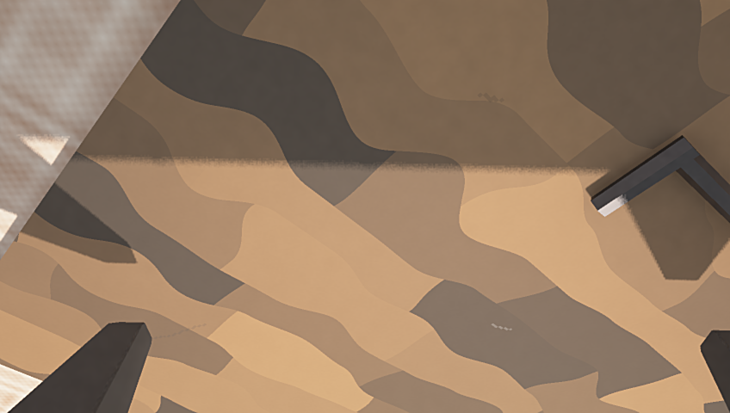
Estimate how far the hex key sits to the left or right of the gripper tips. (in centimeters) 3.5 cm right
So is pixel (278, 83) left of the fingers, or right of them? left
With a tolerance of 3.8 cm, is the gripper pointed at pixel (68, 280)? no
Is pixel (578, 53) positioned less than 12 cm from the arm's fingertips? yes
